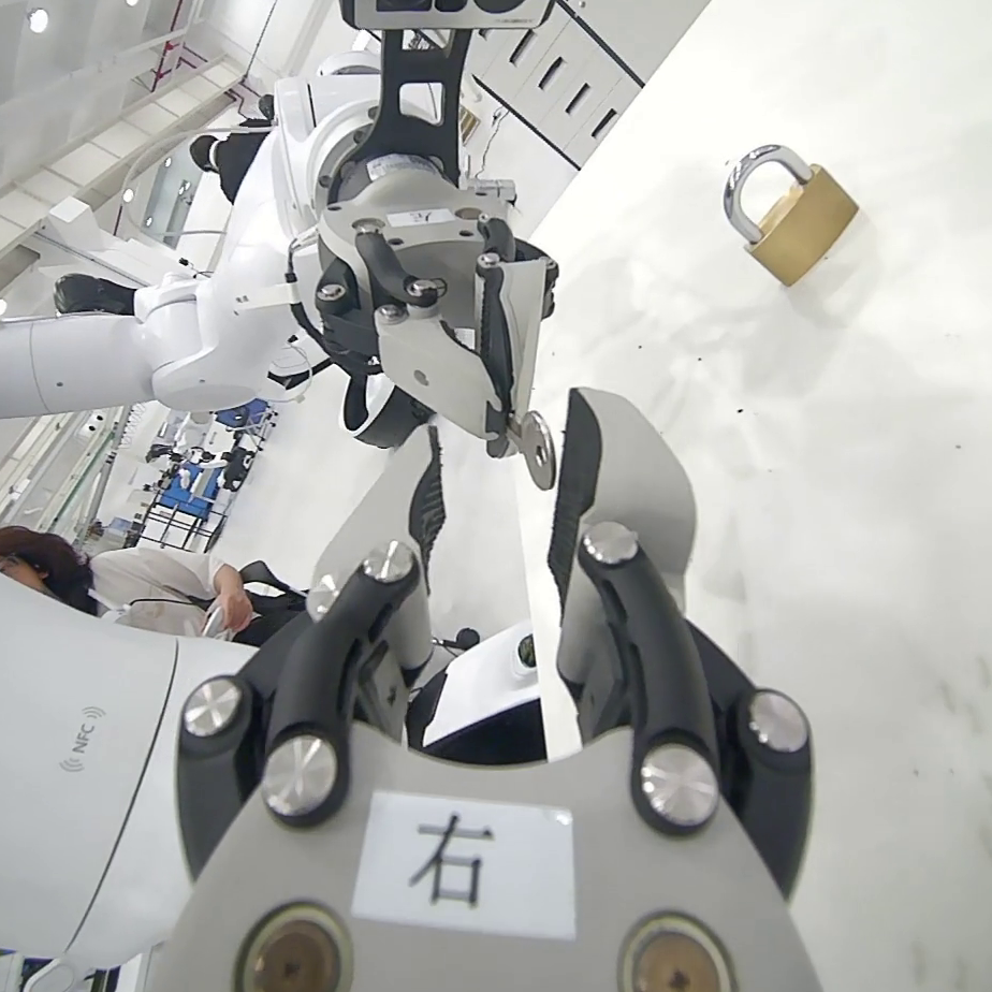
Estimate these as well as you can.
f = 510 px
how long is the thing, the white sticker at <441, 862>
2.1 centimeters
Measure the straight-line distance from the brass padlock at <803, 224> to the white sticker at <441, 862>.
26.7 centimeters
Which is further off, the brass padlock or the white sticker at <441, 862>?
the brass padlock
